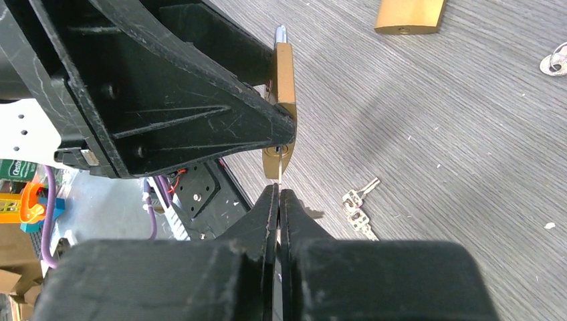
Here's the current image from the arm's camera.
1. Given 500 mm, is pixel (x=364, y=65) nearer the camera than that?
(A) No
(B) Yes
B
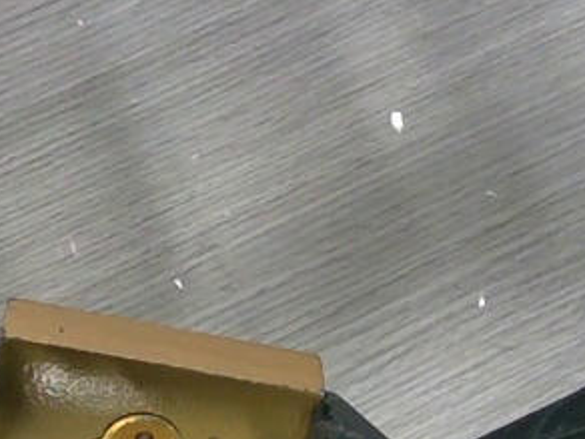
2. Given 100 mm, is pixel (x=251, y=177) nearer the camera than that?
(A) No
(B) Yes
A
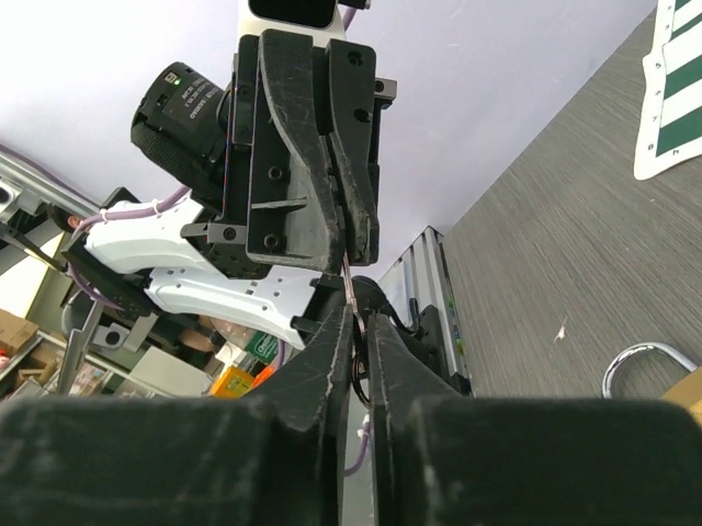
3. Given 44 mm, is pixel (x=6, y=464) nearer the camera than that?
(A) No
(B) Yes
B
